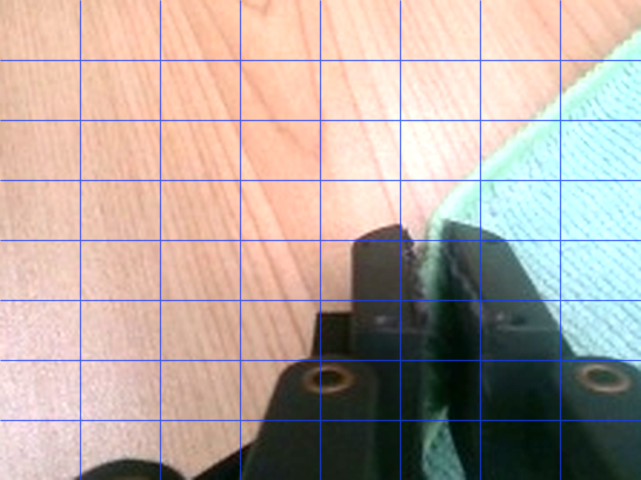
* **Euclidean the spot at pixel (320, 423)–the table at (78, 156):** 0.091 m.
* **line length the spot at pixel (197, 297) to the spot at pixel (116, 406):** 0.023 m.
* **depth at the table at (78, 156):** 0.132 m.
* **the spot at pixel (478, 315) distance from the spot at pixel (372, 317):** 0.013 m.
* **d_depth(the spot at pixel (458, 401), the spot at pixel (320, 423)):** 0.021 m.
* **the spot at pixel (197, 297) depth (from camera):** 0.118 m.
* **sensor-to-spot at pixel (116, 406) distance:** 0.112 m.
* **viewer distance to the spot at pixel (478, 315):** 0.077 m.
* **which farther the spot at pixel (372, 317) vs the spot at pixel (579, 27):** The spot at pixel (579, 27).
